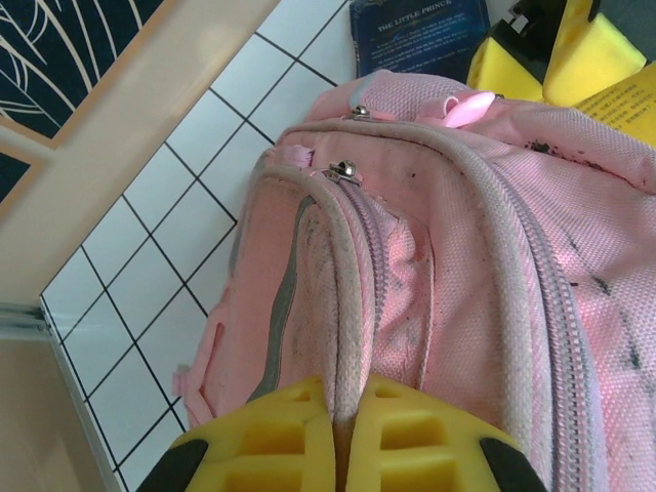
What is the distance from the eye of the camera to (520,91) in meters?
0.273

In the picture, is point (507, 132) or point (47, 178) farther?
point (47, 178)

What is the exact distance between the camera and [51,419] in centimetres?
52.3

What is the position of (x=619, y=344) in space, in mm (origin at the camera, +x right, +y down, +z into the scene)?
(80, 26, 109)

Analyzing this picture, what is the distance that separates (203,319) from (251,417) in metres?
0.421

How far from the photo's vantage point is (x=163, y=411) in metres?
0.457

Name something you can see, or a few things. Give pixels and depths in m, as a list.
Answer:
- bag (461, 256): 0.105 m

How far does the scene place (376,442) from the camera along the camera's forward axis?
0.064 meters

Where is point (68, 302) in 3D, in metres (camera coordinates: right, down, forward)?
(-0.368, 0.078, 0.573)

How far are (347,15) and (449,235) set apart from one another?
1.579 ft

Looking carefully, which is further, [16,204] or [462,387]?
[16,204]

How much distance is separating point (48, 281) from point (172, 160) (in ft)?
0.902

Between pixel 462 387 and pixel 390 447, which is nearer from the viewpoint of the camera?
pixel 390 447

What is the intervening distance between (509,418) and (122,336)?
0.528 m

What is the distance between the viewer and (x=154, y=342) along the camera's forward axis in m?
0.490

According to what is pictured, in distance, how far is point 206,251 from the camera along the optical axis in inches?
19.40

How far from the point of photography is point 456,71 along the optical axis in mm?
394

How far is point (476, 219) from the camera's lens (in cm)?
10.6
